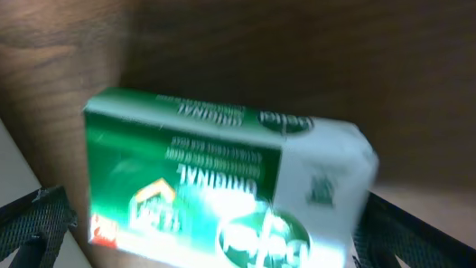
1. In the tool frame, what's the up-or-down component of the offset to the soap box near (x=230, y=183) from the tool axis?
20 millimeters up
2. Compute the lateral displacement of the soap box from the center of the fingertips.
7 millimeters right
